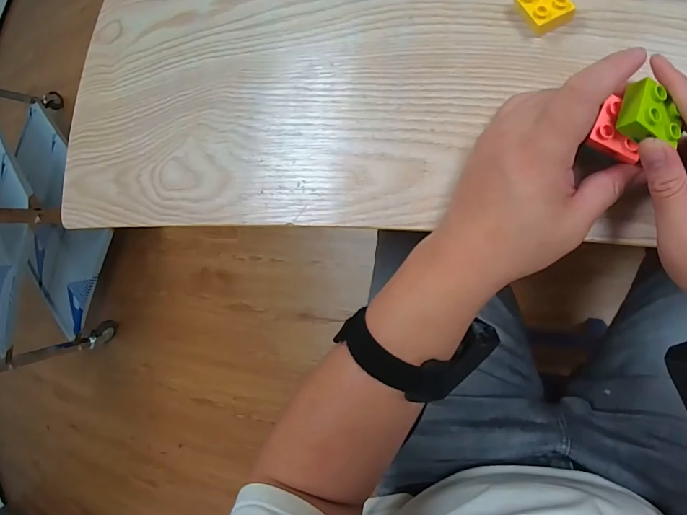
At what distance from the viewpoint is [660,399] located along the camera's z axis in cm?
35.3

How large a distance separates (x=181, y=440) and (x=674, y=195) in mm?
1485

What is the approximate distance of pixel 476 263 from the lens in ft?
0.77

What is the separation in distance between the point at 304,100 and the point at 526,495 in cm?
36.0

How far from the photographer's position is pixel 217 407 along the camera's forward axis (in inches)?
47.53

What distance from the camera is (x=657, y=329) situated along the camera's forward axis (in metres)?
0.39

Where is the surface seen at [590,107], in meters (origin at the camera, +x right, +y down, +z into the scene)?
(0.113, -0.076, 0.182)

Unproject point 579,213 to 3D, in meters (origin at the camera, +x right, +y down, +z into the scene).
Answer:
(0.126, -0.026, 0.216)

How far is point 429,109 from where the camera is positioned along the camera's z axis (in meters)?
0.29

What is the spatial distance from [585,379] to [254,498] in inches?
14.41

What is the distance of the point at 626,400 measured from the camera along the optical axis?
0.38m

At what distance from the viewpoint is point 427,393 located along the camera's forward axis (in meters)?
0.28

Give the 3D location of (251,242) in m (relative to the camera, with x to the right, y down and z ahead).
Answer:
(-0.252, -0.042, 1.199)

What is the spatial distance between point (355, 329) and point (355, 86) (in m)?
0.17

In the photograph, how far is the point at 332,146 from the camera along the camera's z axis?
1.062 ft

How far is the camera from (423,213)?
0.30 metres

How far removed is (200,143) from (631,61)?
32.8 cm
